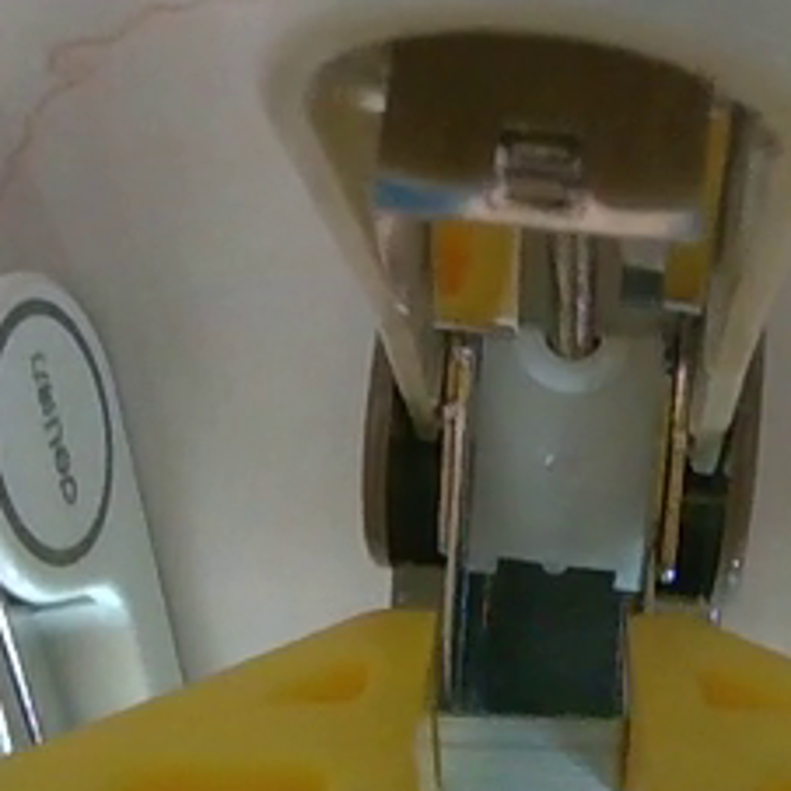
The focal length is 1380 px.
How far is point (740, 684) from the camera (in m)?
0.080
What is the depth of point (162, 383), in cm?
12.2
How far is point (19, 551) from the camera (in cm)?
10.0
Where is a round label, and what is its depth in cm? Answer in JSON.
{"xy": [47, 411], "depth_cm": 10.8}
